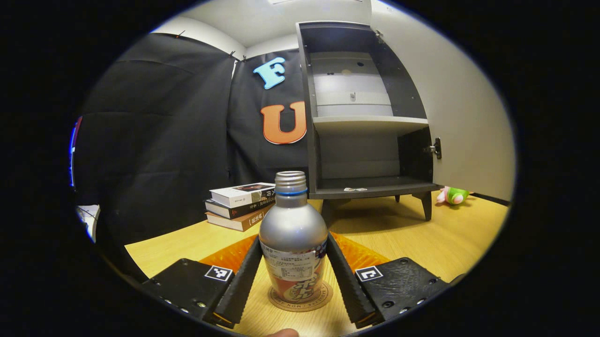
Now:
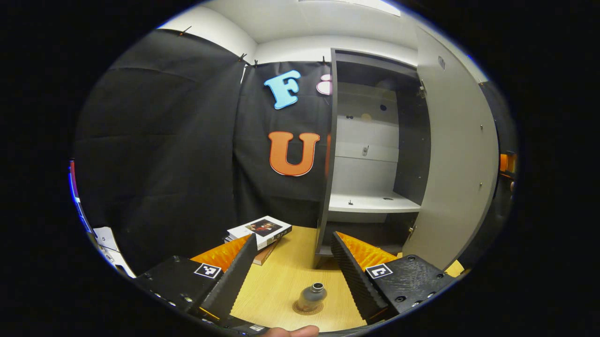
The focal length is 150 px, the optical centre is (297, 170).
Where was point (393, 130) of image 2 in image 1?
[376, 79]
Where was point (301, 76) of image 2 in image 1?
[286, 60]
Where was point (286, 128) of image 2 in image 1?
[277, 102]
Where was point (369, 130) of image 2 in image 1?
[352, 81]
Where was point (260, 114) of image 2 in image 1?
[252, 96]
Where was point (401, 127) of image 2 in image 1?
[383, 76]
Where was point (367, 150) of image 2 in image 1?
[355, 96]
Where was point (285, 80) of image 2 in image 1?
[271, 66]
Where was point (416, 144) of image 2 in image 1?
[397, 76]
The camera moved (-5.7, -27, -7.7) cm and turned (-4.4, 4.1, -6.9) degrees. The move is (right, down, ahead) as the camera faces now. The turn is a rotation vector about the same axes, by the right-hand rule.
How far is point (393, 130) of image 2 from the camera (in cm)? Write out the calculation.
In image 1: (376, 79)
Lens distortion: too large to triangulate
Depth by eye ≈ 58.7 cm
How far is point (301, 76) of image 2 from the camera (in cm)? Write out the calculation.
In image 1: (286, 60)
Lens distortion: too large to triangulate
Depth by eye ≈ 82.6 cm
